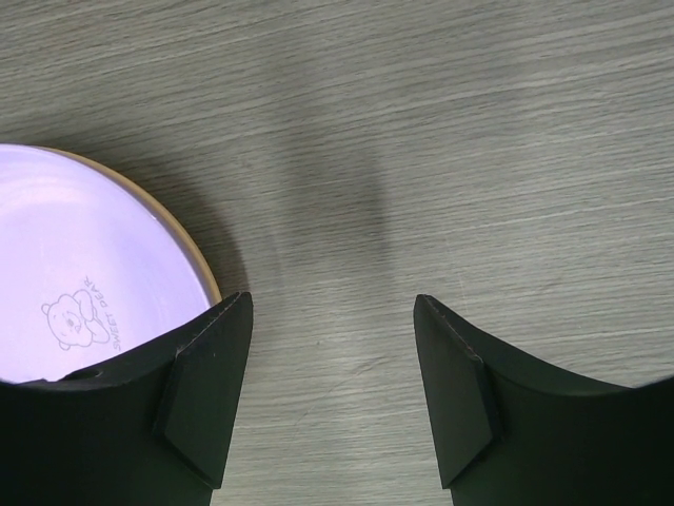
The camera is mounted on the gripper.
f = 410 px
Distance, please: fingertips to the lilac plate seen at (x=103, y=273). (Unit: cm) 14.3 centimeters
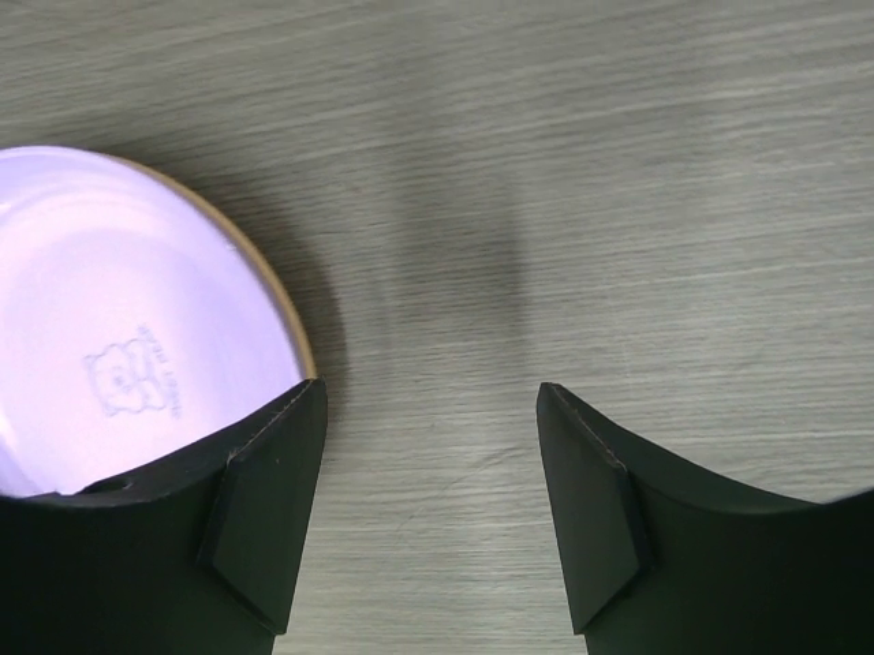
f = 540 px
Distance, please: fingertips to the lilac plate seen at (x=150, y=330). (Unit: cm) 14.4 centimeters
